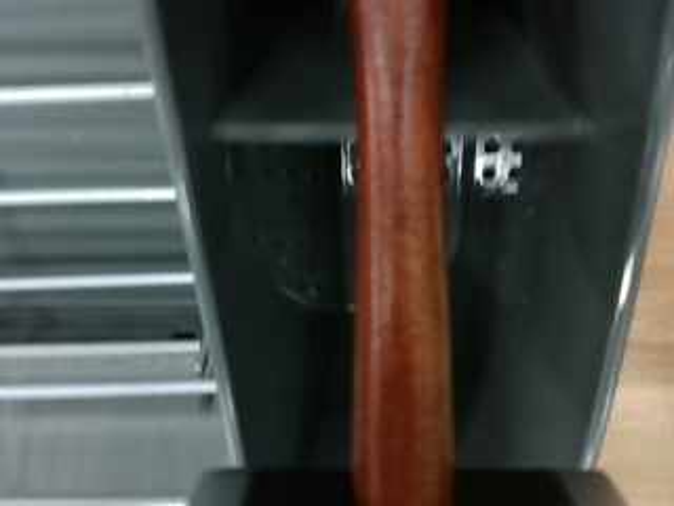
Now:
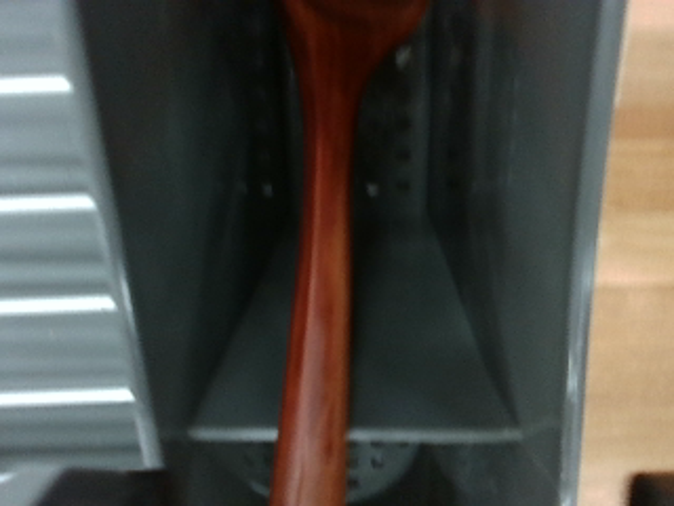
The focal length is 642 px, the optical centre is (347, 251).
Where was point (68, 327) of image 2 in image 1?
[92, 131]
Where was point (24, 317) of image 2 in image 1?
[46, 119]
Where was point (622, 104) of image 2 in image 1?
out of view
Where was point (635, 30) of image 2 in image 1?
out of view
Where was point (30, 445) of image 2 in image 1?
[63, 257]
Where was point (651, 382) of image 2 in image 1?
out of view
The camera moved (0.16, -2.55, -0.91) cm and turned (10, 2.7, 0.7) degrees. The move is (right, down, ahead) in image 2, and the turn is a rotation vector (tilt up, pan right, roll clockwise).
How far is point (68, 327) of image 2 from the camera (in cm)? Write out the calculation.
Match in image 1: (92, 131)
Lens distortion: small
With the camera's turn undone = (92, 131) rotated by (-10, -2.7, -0.7) degrees = (60, 246)
Disparity in y = 246 − 327 = -81 px
Pixels from centre = 246 − 251 = -5 px
Depth = (focal length × move down − pixels from centre × move ahead) / disparity = (642 × (-2.55) − (-5) × (-0.91)) / (-81) = (-1637.1 − 4.55) / (-81) = -1641.65 / (-81) = 20.3 cm
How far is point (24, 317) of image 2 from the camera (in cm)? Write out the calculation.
Match in image 1: (46, 119)
Lens distortion: small
With the camera's turn undone = (46, 119) rotated by (-10, -2.7, -0.7) degrees = (14, 235)
Disparity in y = 235 − 317 = -82 px
Pixels from centre = 235 − 251 = -16 px
Depth = (focal length × move down − pixels from centre × move ahead) / disparity = (642 × (-2.55) − (-16) × (-0.91)) / (-82) = (-1637.1 − 14.56) / (-82) = -1651.66 / (-82) = 20.1 cm
